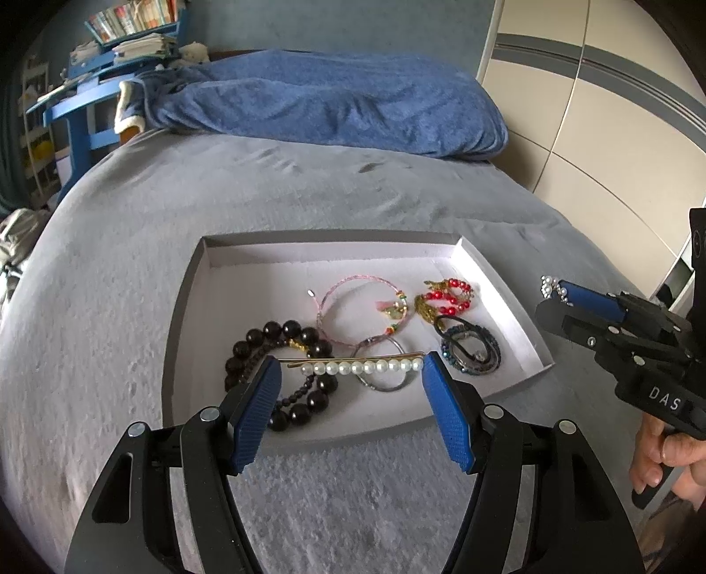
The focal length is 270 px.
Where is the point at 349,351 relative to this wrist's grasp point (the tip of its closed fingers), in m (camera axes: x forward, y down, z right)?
(0.076, 0.011, -0.002)

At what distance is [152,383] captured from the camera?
0.493 feet

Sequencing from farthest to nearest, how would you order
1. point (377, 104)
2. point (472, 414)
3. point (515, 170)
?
point (515, 170) > point (377, 104) > point (472, 414)

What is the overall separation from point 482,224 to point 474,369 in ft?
1.112

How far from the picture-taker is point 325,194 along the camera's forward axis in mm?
409

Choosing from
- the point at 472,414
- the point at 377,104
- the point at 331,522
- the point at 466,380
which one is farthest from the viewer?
the point at 377,104

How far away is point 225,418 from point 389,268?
23.8 centimetres

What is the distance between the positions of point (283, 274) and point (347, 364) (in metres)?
0.158

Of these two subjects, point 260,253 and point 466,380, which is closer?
point 466,380

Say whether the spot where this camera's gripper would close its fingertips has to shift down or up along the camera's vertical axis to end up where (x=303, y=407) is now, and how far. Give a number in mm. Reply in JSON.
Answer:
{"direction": "down", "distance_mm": 37}

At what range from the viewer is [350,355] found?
20.4 centimetres

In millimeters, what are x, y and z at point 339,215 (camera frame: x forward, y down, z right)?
(366, -106, -18)

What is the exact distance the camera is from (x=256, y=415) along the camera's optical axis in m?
0.082

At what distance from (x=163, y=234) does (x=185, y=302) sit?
0.165m

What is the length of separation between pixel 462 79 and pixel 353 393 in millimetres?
1163

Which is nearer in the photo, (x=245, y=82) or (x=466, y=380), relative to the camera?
(x=466, y=380)

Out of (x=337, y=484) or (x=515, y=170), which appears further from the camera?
(x=515, y=170)

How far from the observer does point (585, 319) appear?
0.104 m

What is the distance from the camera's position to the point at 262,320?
21.2 centimetres

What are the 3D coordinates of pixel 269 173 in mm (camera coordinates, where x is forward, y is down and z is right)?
(440, -212, -150)

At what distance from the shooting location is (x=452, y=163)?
780mm

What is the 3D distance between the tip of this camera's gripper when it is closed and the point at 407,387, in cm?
8.1

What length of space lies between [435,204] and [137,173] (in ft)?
1.962

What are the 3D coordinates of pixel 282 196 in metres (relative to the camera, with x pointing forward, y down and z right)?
(0.382, -0.143, -0.106)

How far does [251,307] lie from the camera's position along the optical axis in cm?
22.1

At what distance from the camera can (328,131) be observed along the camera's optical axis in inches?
28.70

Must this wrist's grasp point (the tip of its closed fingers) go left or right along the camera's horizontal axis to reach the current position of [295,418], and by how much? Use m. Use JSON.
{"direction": "left", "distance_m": 0.035}
